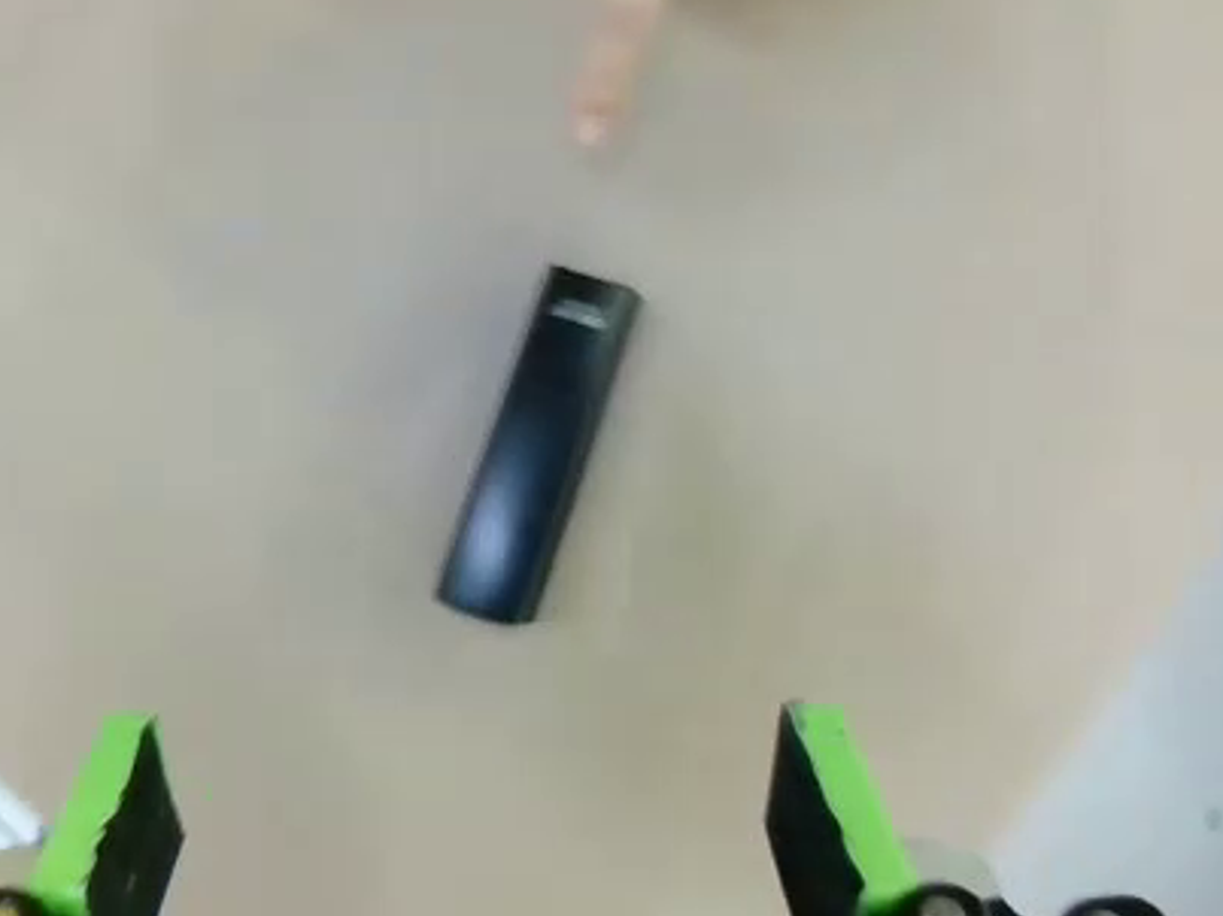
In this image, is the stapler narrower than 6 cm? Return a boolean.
True

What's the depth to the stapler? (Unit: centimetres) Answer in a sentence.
Judging by eye, the stapler is 33.1 cm from the camera.

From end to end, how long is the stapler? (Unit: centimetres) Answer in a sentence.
The physical length of the stapler comes to roughly 11.1 cm.

